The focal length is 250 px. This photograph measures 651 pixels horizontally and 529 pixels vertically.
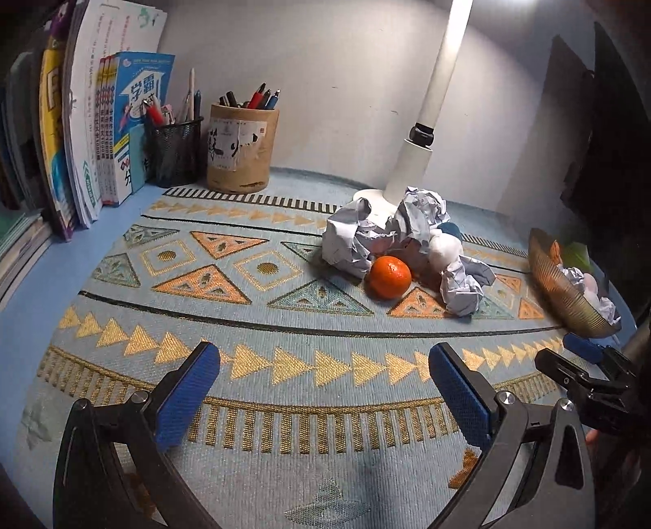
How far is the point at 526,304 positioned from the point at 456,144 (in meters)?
0.298

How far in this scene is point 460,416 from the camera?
7.2 centimetres

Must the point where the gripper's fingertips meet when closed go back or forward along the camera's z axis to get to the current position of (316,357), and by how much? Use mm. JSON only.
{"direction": "forward", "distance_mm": 34}

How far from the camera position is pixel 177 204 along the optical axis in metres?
0.274

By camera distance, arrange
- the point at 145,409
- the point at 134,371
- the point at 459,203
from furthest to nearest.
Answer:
the point at 459,203 > the point at 134,371 > the point at 145,409

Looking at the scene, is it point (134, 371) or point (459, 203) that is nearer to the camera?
point (134, 371)

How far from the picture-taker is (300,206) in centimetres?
32.6

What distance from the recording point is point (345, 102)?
32.3 cm

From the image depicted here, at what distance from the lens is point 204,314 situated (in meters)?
0.169

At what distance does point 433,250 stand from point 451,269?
27mm

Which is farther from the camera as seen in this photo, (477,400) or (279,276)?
(279,276)

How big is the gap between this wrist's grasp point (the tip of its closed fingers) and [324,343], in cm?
4.8

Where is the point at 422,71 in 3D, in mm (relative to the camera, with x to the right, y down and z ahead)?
(160, -320, 281)

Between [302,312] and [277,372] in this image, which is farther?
[302,312]

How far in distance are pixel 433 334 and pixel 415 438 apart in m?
0.098

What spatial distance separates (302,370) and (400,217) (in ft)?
0.556

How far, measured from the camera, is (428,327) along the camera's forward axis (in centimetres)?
20.6

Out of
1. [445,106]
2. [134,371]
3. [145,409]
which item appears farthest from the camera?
[445,106]

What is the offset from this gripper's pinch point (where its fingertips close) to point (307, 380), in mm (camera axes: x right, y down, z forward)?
(-10, 35, 19)

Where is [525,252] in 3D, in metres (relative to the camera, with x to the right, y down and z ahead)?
(0.463, -0.045, 0.432)

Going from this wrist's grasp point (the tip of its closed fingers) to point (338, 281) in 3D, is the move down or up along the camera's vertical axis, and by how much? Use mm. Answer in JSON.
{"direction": "up", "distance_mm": 26}

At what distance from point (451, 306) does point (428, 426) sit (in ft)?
0.395

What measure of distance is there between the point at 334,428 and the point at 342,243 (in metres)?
0.138

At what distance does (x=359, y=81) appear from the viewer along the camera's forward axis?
0.299 metres

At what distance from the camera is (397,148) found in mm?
374

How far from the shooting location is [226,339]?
6.25 inches

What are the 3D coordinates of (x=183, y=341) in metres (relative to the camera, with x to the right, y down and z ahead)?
(-0.095, 0.048, 0.148)
